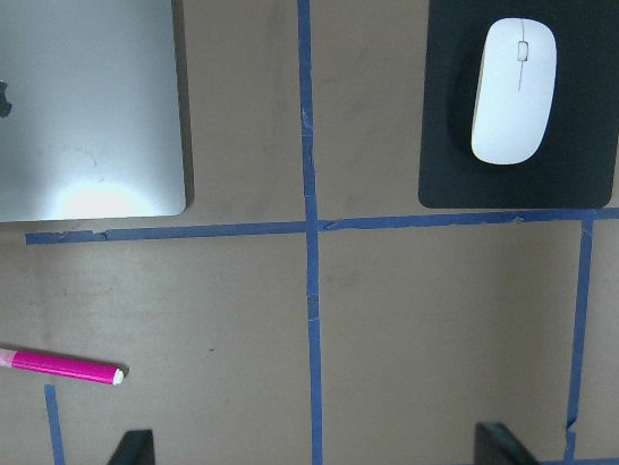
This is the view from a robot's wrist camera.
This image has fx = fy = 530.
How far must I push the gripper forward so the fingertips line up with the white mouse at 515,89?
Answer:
About 272 millimeters.
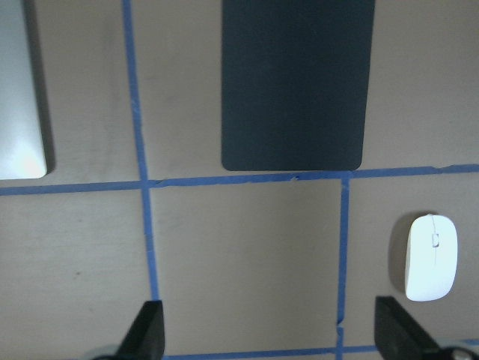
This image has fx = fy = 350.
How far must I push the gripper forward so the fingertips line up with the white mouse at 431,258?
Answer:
About 247 millimeters.
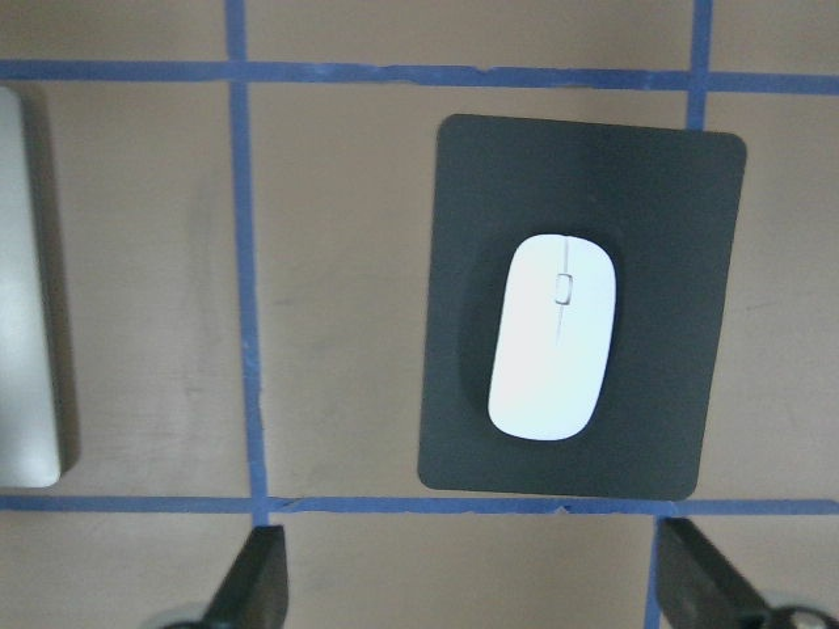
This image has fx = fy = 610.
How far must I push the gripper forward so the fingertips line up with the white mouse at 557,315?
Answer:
About 162 millimeters.
